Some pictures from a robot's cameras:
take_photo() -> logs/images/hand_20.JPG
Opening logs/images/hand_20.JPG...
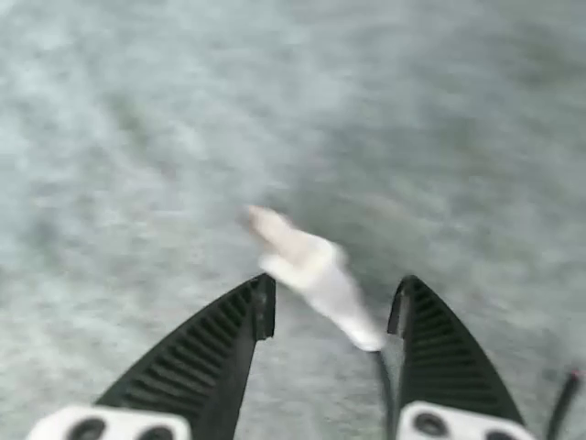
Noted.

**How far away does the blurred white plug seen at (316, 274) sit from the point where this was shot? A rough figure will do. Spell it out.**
Five inches.

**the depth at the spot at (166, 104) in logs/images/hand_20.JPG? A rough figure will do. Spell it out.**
Four inches.

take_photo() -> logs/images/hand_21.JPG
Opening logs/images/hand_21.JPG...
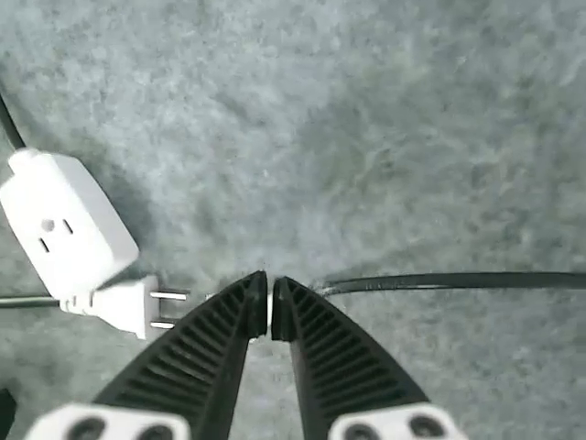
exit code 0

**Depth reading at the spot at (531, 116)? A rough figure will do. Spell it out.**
Six inches.

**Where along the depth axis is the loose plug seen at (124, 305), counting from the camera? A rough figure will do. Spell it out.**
Six inches.

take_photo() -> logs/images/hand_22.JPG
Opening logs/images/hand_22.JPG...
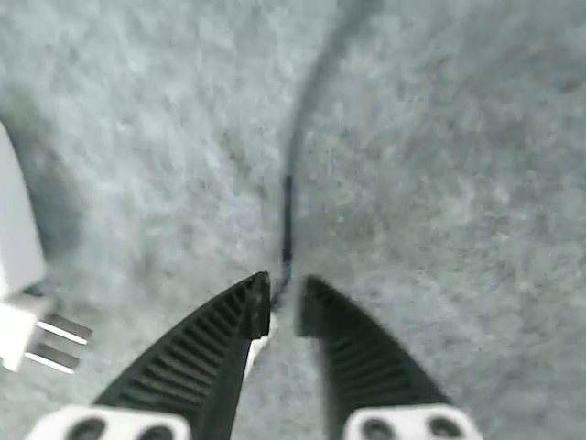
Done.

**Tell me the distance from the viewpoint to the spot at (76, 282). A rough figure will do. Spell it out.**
Five inches.

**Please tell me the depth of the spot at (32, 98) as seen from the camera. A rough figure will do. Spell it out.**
Five inches.

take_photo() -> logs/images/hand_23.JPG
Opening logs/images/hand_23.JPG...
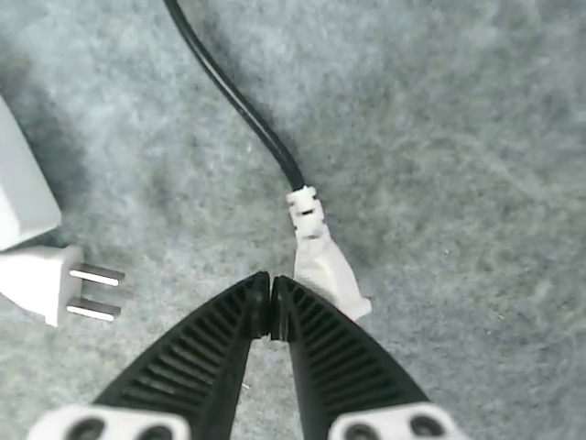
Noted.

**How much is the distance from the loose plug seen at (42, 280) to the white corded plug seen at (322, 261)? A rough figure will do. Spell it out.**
Three inches.

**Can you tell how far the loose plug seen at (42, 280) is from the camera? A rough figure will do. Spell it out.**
Five inches.

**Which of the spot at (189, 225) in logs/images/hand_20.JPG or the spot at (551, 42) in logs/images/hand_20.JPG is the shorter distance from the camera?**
The spot at (551, 42) in logs/images/hand_20.JPG.

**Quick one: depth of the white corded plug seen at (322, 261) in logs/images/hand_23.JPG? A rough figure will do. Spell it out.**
Five inches.

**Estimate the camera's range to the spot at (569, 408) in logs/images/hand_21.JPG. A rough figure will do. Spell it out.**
Six inches.

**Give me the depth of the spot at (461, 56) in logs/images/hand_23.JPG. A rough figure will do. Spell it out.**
Four inches.

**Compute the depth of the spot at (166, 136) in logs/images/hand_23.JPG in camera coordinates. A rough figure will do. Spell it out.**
Five inches.

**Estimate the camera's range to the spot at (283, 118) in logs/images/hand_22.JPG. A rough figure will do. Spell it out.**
Five inches.

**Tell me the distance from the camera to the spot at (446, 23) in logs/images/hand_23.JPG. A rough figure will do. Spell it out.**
Four inches.

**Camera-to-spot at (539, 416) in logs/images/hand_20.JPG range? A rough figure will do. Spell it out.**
Six inches.

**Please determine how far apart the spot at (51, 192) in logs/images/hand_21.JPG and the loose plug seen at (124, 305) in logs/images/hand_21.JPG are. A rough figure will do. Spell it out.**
Two inches.

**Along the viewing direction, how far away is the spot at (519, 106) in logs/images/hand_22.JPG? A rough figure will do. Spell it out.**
Five inches.

